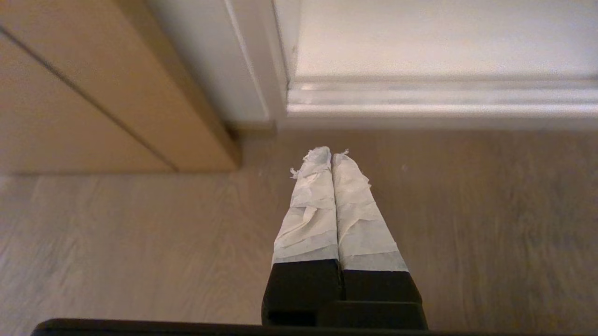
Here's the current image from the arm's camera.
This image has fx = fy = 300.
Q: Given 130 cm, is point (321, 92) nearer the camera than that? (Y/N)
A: Y.
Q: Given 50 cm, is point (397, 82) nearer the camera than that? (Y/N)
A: N.
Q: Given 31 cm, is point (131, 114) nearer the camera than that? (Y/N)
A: N.
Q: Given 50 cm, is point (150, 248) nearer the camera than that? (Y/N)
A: N.
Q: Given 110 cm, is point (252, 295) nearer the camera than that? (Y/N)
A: Y.
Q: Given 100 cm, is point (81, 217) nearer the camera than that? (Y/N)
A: Y.
